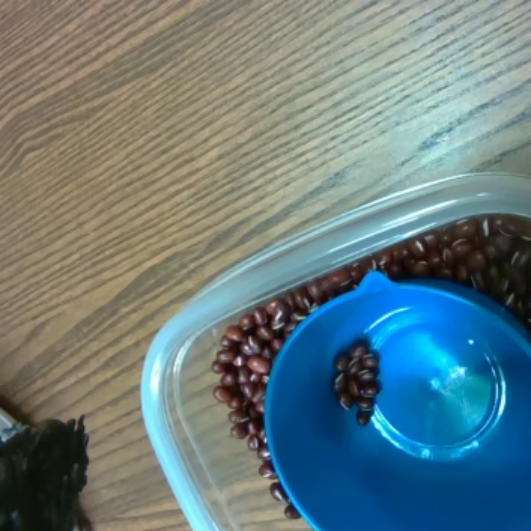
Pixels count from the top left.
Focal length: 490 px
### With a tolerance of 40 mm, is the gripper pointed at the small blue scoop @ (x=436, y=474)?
No.

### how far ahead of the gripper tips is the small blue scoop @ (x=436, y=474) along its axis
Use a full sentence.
Looking down the gripper's axis, the fingertips are behind the small blue scoop @ (x=436, y=474) by 5.5 cm.

